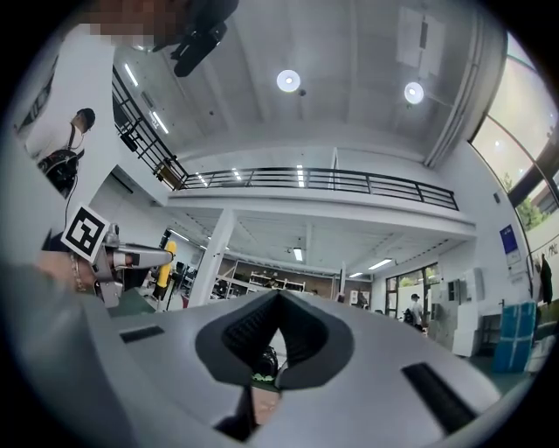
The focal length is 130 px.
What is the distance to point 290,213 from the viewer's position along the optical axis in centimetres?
216.8

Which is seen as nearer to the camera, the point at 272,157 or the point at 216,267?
the point at 216,267

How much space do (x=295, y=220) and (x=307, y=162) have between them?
4.237 meters

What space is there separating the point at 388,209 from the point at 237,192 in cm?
281.1

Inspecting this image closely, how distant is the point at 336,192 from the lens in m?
2.106

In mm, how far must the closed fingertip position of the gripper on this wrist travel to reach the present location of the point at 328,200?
2191

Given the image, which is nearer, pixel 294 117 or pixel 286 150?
pixel 294 117

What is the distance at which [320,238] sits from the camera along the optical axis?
3.408m

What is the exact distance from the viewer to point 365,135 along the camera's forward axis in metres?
3.255

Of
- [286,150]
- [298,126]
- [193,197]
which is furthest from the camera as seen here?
[286,150]

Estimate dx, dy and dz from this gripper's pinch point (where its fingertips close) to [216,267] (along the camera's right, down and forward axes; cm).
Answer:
(-113.8, 68.0, 196.1)

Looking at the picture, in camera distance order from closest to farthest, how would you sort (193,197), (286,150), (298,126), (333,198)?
(333,198) < (193,197) < (298,126) < (286,150)

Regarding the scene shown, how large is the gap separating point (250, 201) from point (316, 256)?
3.483 metres

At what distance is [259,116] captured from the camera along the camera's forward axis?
4060 mm

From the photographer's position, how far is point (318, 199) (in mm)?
2146

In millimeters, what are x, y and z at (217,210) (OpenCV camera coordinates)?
(-1367, -303, 2603)

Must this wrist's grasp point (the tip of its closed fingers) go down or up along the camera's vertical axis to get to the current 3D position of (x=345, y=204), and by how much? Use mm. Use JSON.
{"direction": "up", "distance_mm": 396}

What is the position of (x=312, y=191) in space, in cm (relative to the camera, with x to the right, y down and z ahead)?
(51.1, -57.8, 219.4)

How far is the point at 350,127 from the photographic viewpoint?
11.475 feet

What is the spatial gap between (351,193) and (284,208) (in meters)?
1.181

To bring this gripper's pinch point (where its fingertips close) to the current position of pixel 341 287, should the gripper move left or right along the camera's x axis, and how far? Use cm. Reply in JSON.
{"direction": "right", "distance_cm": 79.4}

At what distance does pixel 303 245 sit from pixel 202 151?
211.65 inches

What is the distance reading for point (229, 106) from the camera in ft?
12.256

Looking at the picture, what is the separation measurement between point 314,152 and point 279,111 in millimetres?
2122

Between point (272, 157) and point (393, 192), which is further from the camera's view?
point (272, 157)

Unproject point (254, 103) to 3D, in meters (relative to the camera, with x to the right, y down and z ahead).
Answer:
(-0.992, -4.292, 3.632)

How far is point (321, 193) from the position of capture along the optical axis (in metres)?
2.140
